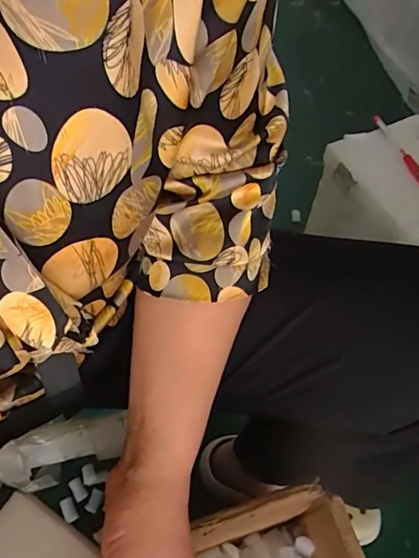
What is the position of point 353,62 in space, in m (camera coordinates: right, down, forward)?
(0.440, -0.661, 1.391)

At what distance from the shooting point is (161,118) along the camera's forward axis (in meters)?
0.226

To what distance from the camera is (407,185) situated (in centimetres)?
61.6

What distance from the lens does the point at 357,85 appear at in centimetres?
137.8

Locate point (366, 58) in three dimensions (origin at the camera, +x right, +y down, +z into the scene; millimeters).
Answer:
(471, -663, 1367)

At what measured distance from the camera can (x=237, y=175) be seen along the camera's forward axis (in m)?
0.301

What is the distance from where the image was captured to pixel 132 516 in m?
0.283

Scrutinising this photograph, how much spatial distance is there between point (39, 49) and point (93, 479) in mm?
624

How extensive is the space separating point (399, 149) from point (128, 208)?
51.6 centimetres

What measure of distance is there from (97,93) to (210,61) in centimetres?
6.0

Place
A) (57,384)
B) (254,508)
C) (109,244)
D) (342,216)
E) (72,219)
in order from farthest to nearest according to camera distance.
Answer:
(342,216) → (254,508) → (57,384) → (109,244) → (72,219)

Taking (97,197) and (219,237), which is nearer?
(97,197)

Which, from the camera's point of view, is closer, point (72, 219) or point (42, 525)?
point (72, 219)

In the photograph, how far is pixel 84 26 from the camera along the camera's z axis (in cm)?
17.1

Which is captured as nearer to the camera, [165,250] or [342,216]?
[165,250]

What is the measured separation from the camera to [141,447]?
0.310m

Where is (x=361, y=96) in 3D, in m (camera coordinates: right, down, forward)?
(0.455, -0.547, 1.361)

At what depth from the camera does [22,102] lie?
181 millimetres

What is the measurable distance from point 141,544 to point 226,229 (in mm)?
207

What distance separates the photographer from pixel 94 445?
22.63 inches

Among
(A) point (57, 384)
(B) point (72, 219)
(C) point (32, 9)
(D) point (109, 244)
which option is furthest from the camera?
(A) point (57, 384)

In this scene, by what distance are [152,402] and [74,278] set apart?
11.5 centimetres

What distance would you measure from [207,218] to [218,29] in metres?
0.132
